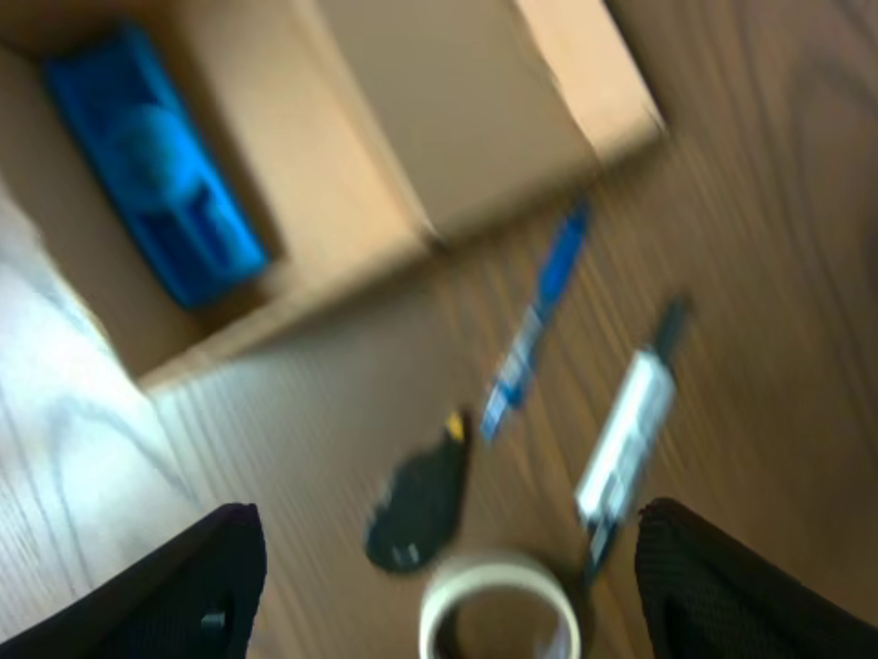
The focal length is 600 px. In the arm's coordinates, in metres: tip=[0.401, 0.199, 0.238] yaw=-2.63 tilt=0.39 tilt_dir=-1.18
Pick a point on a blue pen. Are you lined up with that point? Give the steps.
Blue pen: pixel (516, 368)
Spot straight below the gripper: (425, 368)
Gap right in the image ≈ 0.053 m
Gap up in the image ≈ 0.000 m
Image right, in the arm's axes = (cos(yaw), sin(yaw)) = (cos(-2.63), sin(-2.63)) = (-0.872, -0.490)
Image up, in the arm's axes = (-sin(yaw), cos(yaw)) = (0.490, -0.872)
Move = gap right * image right + gap up * image up = 0.053 * (-0.872, -0.490) + 0.000 * (0.490, -0.872) = (-0.046, -0.026) m
Target = tip + move = (0.401, 0.199) + (-0.046, -0.026) = (0.355, 0.173) m
Length of the move = sqrt((-0.046)^2 + (-0.026)^2) = 0.053 m
Lined up (within 0.02 m)? 0.053 >= 0.02, so no
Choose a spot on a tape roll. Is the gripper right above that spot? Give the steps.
Tape roll: pixel (472, 575)
Spot straight below the gripper: (425, 368)
Gap right in the image ≈ 0.026 m
Gap up in the image ≈ -0.113 m
Image right, in the arm's axes = (cos(yaw), sin(yaw)) = (cos(-2.63), sin(-2.63)) = (-0.872, -0.490)
Image up, in the arm's axes = (-sin(yaw), cos(yaw)) = (0.490, -0.872)
Move = gap right * image right + gap up * image up = 0.026 * (-0.872, -0.490) + (-0.113) * (0.490, -0.872) = (-0.078, 0.086) m
Target = tip + move = (0.401, 0.199) + (-0.078, 0.086) = (0.323, 0.285) m
Length of the move = sqrt((-0.078)^2 + 0.086^2) = 0.116 m
Lined up (within 0.02 m)? 0.116 >= 0.02, so no
